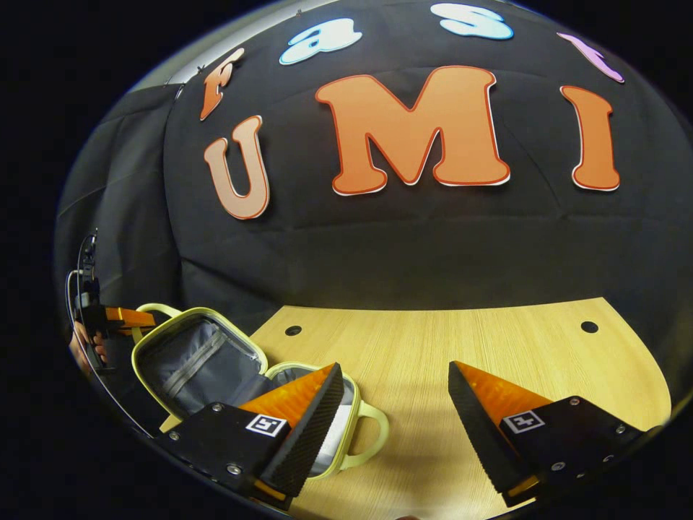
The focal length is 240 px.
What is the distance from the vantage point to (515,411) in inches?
2.49

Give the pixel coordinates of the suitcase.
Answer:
(215, 368)

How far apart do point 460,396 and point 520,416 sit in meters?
0.06

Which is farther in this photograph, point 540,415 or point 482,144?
point 482,144

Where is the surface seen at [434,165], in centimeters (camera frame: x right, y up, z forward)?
(15.5, 20.5, 39.5)

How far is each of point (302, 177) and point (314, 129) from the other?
0.13 metres

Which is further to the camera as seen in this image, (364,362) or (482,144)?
(364,362)

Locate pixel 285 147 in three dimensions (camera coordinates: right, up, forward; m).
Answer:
(-0.148, 0.290, 0.479)

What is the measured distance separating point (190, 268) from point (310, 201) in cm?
52.3

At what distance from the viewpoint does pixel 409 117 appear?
35.9 centimetres

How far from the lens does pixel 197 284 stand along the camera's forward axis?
72.7 centimetres

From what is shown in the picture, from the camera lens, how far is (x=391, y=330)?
0.58 m

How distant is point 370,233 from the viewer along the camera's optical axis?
53.0cm

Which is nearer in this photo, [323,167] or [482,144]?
[482,144]

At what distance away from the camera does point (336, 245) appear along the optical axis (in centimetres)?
57.9

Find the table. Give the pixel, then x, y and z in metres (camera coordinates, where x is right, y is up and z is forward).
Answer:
(446, 347), at (0.222, -0.221, 0.471)

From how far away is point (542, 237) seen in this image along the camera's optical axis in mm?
391

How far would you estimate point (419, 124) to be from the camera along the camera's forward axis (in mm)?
360

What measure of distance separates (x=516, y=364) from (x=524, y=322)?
0.540ft
